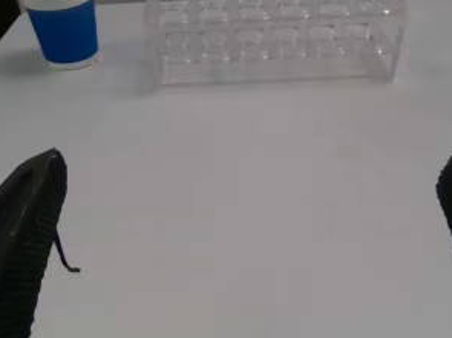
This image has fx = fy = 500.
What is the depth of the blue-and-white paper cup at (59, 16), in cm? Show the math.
Actual size ≈ 6.4 cm
Edges: (30, 18), (94, 14)
Size in the image = √((94 − 30)² + (18 − 14)²) = 64 px
Depth = focal length × actual size ÷ size in the image = 500 × 6.4 ÷ 64 = 50.0 cm
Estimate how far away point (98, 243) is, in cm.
33.8
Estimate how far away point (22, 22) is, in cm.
64.4
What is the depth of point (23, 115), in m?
0.469
